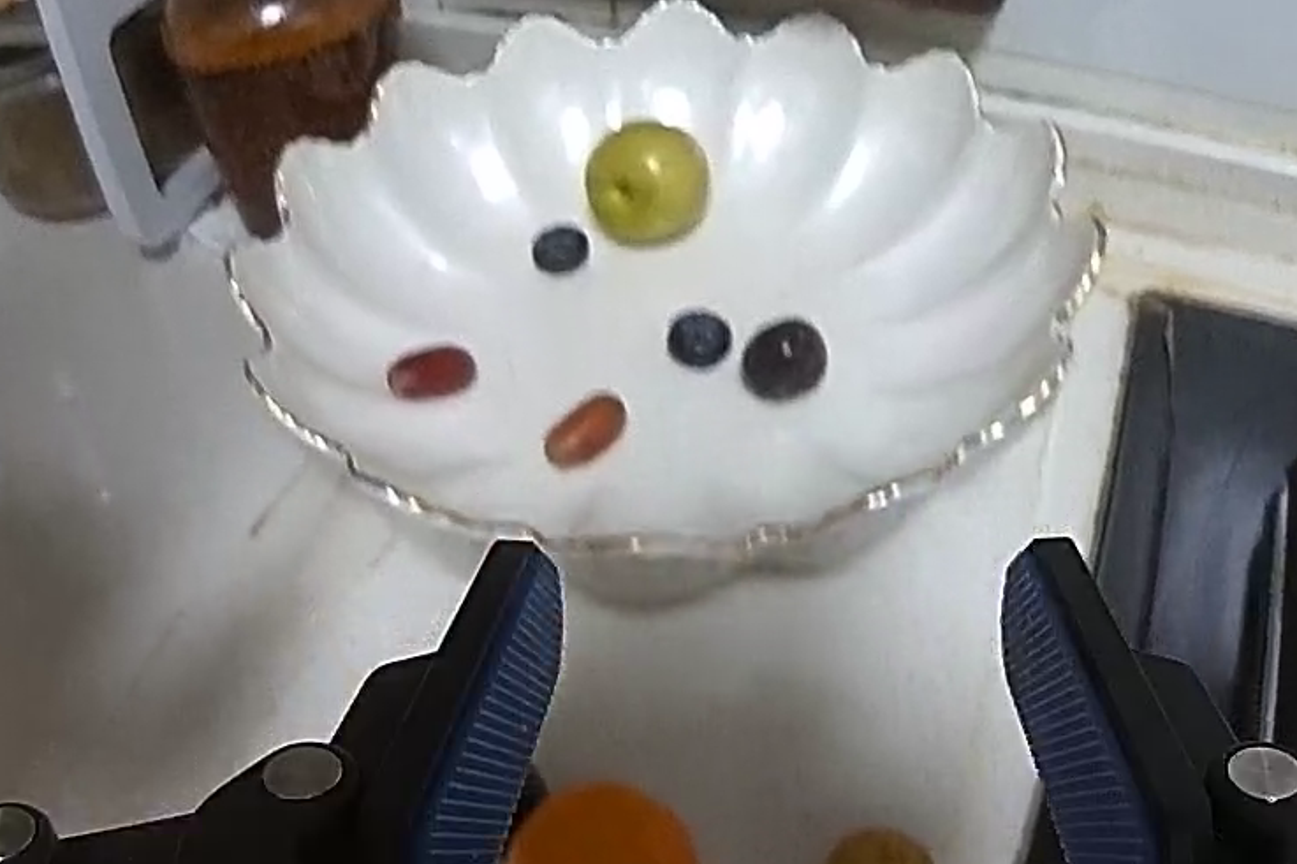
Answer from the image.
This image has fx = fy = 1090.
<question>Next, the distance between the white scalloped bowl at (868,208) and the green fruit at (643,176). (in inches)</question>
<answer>3.6</answer>
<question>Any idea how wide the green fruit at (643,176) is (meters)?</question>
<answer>0.047</answer>
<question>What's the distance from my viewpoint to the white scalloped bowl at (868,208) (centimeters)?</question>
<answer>43.2</answer>
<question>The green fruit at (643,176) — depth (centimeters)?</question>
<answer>40.2</answer>
